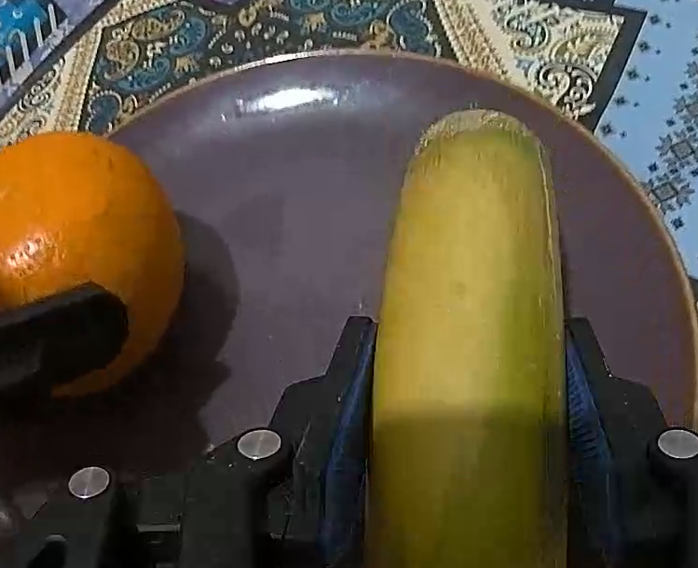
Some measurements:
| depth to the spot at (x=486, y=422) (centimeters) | 9.0 |
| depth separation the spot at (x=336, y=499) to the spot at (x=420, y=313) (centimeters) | 2.3 |
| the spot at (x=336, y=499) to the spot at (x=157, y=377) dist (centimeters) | 8.6 |
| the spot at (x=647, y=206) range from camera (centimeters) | 13.0 |
